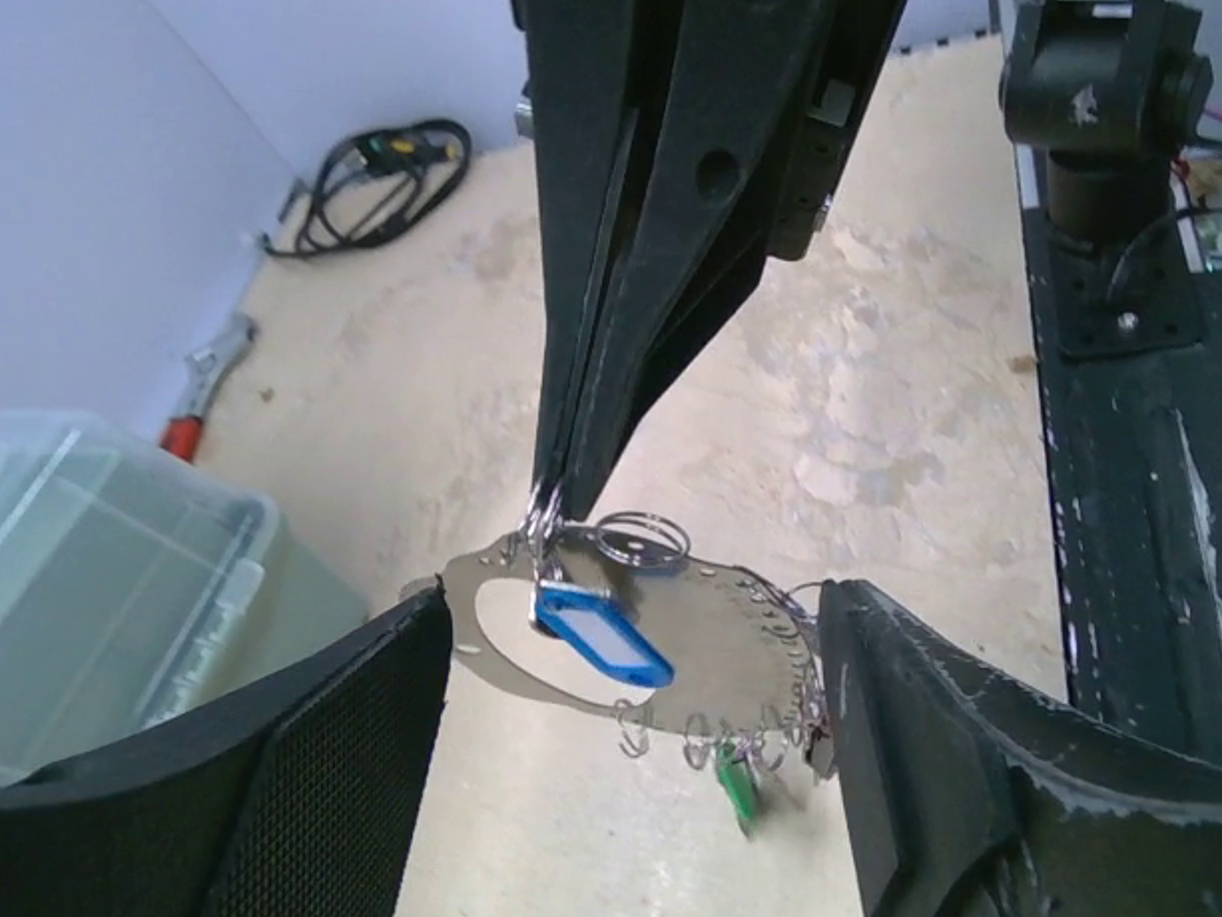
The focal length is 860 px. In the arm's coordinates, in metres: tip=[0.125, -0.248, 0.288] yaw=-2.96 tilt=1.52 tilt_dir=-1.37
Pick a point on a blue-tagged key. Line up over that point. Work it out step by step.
Blue-tagged key: pixel (577, 609)
Spot straight below the gripper: (912, 904)
Gap right in the image ≈ -0.027 m
Gap up in the image ≈ 0.014 m
Image right, in the arm's axes = (cos(yaw), sin(yaw)) = (cos(-2.96), sin(-2.96)) = (-0.984, -0.181)
Image up, in the arm's axes = (-sin(yaw), cos(yaw)) = (0.181, -0.984)
Move = gap right × image right + gap up × image up = -0.027 × (-0.984, -0.181) + 0.014 × (0.181, -0.984) = (0.029, -0.009) m
Target = tip + move = (0.125, -0.248) + (0.029, -0.009) = (0.154, -0.257) m
Distance to move = √(0.029² + (-0.009)²) = 0.030 m
Lined up before the move (within 0.02 m)? 0.030 ≥ 0.02, so no
